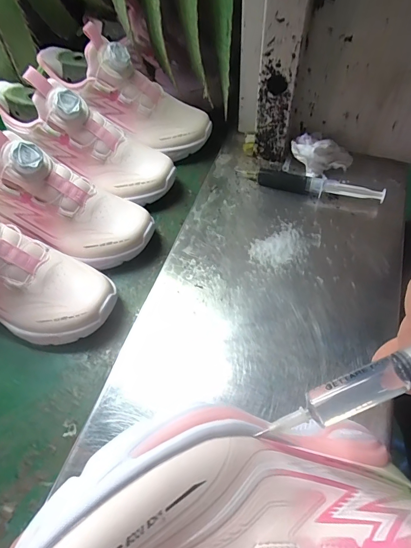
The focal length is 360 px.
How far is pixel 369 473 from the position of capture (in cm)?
18.4

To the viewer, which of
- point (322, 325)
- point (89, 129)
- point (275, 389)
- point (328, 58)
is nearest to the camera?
point (275, 389)

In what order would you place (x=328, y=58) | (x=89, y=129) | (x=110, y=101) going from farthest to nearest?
(x=110, y=101) → (x=89, y=129) → (x=328, y=58)

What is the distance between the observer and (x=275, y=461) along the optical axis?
158 mm

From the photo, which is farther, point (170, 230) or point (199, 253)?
point (170, 230)

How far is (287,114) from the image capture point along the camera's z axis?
40.5 centimetres

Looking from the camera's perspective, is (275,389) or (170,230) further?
(170,230)

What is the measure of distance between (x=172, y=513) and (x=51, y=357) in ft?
0.915

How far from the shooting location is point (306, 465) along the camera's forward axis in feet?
0.545

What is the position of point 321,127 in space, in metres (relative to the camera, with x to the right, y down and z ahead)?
(0.142, -0.178, 0.444)

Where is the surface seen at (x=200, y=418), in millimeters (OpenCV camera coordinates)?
(-2, 62, 155)

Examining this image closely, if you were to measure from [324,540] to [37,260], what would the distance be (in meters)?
0.316

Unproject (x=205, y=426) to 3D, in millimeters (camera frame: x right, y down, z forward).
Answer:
(0, 64, 152)

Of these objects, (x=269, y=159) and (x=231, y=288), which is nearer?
(x=231, y=288)

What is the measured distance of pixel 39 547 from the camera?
11.0 centimetres

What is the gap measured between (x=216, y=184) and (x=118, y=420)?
0.923 feet

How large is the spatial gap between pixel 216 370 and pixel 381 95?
0.342m

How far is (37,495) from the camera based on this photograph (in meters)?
0.296

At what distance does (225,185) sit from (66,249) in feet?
0.646

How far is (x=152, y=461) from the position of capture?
132mm

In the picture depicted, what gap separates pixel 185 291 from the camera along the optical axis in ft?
1.193

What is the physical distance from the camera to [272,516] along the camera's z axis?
0.140m

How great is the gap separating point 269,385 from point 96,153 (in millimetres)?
322
